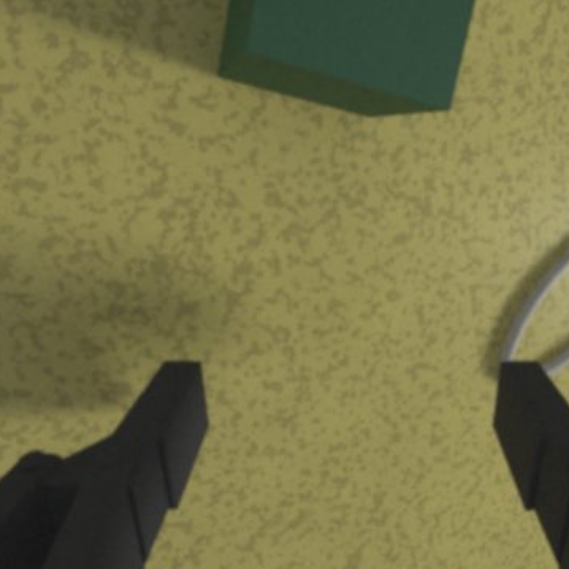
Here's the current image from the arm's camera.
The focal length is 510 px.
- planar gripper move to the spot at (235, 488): left: 3.7 cm; down: 4.4 cm
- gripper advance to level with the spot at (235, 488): 0.9 cm
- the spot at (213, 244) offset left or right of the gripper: left: 3.9 cm
